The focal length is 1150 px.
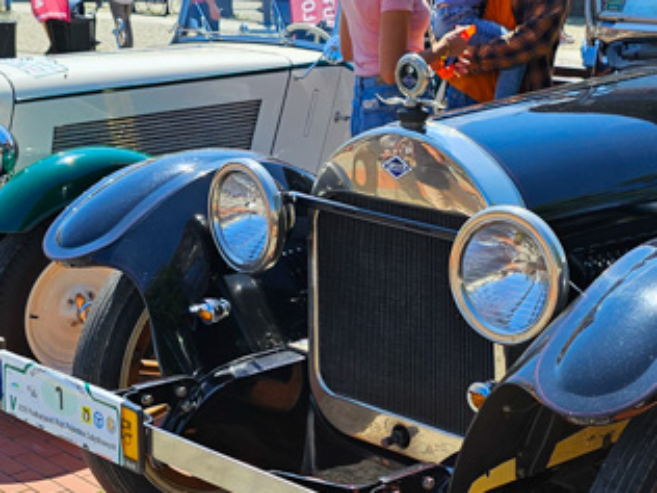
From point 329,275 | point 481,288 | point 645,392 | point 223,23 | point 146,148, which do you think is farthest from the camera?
point 223,23

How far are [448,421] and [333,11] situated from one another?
13.4ft

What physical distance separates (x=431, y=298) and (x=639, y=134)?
2.28ft

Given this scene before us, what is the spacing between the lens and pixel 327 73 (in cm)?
603

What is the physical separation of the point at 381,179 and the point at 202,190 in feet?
2.55

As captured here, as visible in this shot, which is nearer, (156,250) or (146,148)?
(156,250)

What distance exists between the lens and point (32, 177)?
14.6ft

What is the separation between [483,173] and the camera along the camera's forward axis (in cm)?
267

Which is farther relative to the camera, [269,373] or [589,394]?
[269,373]

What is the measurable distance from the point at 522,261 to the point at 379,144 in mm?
564

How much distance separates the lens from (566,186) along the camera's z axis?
8.90 ft

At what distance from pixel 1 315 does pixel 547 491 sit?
2.30 meters

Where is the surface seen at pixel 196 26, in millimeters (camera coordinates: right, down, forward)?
(-706, -1201, 6482)

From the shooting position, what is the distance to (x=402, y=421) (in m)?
2.91

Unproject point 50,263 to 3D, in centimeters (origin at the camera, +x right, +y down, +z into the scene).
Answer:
(-103, 7, 447)

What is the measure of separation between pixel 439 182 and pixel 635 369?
2.61 feet

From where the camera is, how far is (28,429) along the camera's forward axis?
14.5 ft

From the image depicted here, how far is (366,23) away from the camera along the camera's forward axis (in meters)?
4.54

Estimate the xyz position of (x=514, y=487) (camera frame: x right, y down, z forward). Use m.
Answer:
(0.45, 0.59, 2.74)

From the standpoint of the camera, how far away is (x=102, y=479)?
10.6ft

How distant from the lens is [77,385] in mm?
2872

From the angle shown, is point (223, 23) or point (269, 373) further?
point (223, 23)

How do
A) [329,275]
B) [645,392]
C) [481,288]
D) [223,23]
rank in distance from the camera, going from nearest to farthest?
[645,392] < [481,288] < [329,275] < [223,23]
